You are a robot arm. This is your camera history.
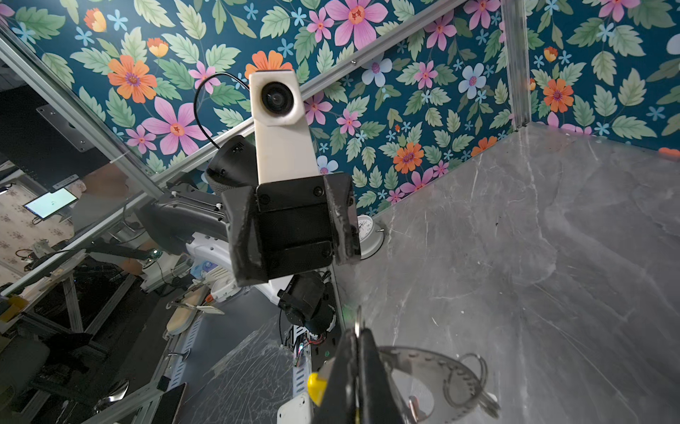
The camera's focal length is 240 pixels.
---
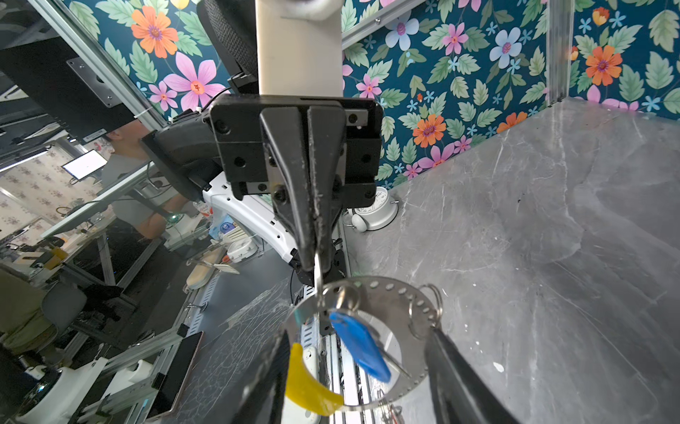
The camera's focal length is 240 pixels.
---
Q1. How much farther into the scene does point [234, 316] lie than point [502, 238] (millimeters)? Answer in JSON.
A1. {"answer_mm": 169}

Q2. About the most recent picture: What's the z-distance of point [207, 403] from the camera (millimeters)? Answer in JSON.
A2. {"answer_mm": 477}

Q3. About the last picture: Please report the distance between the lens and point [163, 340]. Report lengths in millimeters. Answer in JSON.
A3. {"answer_mm": 652}

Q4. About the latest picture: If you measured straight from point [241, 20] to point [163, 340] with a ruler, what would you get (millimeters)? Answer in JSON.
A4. {"answer_mm": 810}

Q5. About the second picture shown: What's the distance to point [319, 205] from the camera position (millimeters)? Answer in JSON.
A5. {"answer_mm": 98}

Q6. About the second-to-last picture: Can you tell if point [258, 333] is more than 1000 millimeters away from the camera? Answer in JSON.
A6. {"answer": false}

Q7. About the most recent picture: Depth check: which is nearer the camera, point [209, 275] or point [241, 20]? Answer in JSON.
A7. {"answer": "point [241, 20]"}

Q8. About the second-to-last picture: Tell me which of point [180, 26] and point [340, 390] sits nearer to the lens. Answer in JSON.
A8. {"answer": "point [340, 390]"}

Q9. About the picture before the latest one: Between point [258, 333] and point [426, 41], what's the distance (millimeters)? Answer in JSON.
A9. {"answer_mm": 833}

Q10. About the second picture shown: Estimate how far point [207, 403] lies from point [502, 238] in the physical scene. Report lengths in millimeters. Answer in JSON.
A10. {"answer_mm": 657}

